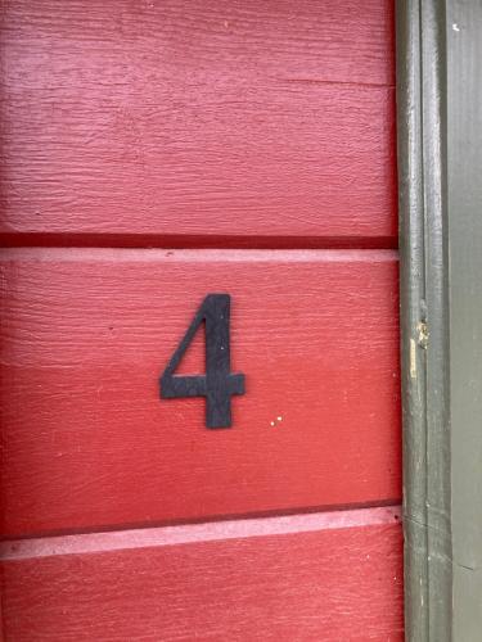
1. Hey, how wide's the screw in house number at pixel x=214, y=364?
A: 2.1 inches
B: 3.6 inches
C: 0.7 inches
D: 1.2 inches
A
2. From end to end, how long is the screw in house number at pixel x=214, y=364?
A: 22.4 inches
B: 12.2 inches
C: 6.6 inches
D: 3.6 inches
D
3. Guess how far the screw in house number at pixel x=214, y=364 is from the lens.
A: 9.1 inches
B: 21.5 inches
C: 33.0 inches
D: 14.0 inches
B
